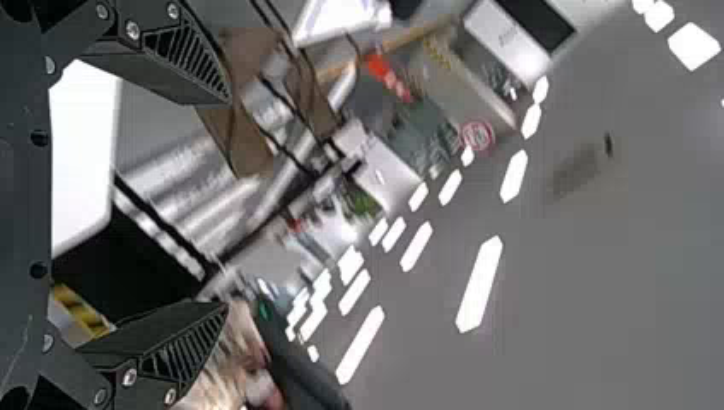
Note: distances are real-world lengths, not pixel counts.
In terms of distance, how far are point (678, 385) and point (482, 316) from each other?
175.3 centimetres

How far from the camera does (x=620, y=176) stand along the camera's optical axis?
3.224 metres

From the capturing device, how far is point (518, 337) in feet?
9.136

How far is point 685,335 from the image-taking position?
1802mm

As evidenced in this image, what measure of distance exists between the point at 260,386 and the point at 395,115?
7635 mm

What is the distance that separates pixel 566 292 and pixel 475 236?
216.2 cm

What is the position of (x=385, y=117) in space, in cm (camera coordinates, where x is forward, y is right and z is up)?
(866.4, 52.9, 203.1)

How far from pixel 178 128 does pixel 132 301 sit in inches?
49.32

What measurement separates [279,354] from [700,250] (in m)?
2.439

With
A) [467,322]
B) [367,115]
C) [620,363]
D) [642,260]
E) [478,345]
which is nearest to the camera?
[620,363]

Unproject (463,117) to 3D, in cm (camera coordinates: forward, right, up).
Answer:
(789.0, 216.1, 185.4)

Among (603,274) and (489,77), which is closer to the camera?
(603,274)

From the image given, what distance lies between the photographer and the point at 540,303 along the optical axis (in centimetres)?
286.9

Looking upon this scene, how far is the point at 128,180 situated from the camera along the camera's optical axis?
241.4 centimetres

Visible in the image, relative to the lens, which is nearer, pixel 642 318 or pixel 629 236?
pixel 642 318

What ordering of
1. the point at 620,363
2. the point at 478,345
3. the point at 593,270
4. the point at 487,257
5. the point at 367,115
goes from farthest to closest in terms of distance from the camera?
the point at 367,115, the point at 487,257, the point at 478,345, the point at 593,270, the point at 620,363

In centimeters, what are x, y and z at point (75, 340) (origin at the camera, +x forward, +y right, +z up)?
(215.4, -168.7, -80.9)

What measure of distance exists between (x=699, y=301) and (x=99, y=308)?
9.445ft

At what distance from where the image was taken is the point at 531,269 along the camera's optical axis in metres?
3.325

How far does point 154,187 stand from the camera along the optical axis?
2792 mm

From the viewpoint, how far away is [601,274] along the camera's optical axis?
2569 millimetres

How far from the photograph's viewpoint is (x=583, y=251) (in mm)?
2910

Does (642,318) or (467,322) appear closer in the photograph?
(642,318)
